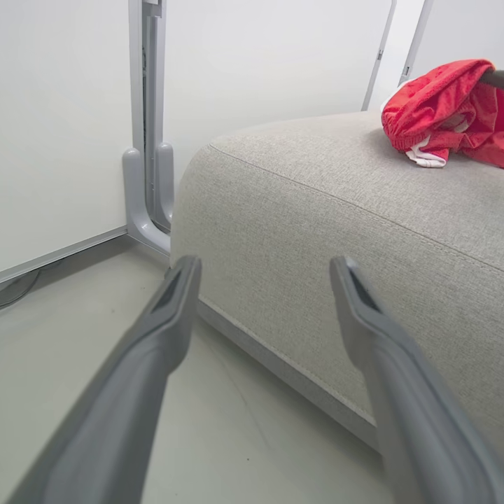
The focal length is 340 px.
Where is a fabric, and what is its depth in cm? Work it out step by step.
Position in the image: (449, 114)
Edge pixels: (452, 151), (454, 62)
Size in the image = √((454 − 452)² + (151 − 62)²) = 89 px
Physical size ≈ 9.8 cm
Distance = focal length × physical size ÷ size in the image = 340 × 9.8 ÷ 89 = 37.4 cm
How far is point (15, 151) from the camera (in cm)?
48.4
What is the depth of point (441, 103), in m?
0.36
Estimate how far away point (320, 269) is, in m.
0.35
